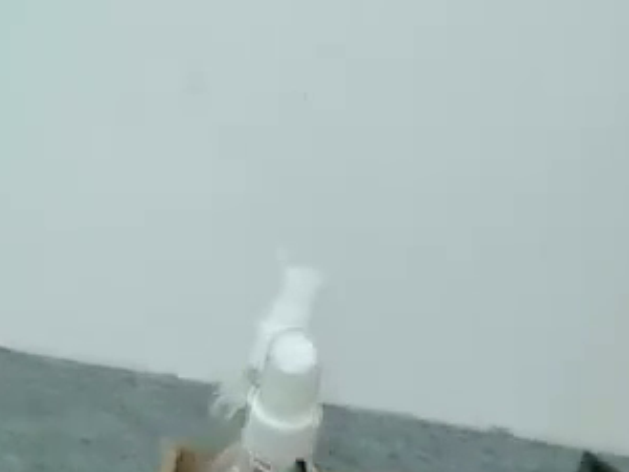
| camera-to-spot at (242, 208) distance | 55.7 centimetres |
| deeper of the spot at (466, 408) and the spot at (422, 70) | The spot at (466, 408) |
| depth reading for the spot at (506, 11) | 51.0 centimetres |
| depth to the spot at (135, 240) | 56.5 centimetres |
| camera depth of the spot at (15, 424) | 50.8 centimetres |
